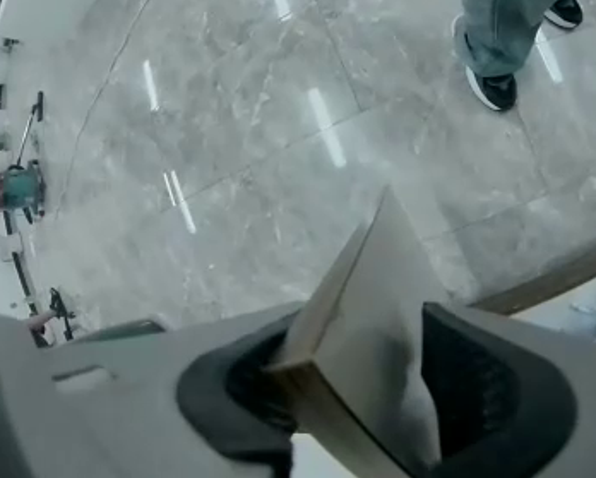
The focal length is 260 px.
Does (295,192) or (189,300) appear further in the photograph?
(189,300)

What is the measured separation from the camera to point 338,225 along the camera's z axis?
786mm

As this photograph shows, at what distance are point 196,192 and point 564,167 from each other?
1248 millimetres

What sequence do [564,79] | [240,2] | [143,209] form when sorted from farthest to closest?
[143,209] > [240,2] > [564,79]

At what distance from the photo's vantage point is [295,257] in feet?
2.929

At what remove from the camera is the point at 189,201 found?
3.444ft

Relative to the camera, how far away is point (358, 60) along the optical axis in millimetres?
600

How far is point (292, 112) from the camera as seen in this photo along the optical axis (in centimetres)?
74.1

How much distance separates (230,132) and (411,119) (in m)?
0.613

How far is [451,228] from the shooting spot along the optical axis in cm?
63.6

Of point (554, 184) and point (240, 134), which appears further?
point (240, 134)

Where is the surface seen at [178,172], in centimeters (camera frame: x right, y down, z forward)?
(-49.2, -24.9, 103.7)

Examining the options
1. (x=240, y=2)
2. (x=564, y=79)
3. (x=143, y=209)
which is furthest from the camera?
(x=143, y=209)

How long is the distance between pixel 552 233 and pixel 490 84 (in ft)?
1.526

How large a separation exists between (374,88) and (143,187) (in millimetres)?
1112

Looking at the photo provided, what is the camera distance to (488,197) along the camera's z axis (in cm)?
56.1

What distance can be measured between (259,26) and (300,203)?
0.616 m

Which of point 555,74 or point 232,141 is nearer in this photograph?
point 555,74

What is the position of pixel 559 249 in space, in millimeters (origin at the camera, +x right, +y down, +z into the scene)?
(725, 77, 505)

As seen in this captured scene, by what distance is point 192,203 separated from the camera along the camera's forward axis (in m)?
1.042

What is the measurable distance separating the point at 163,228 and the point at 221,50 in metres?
0.785

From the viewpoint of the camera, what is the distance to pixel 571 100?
1.182ft

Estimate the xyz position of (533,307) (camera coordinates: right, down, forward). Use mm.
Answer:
(467, 175, 399)
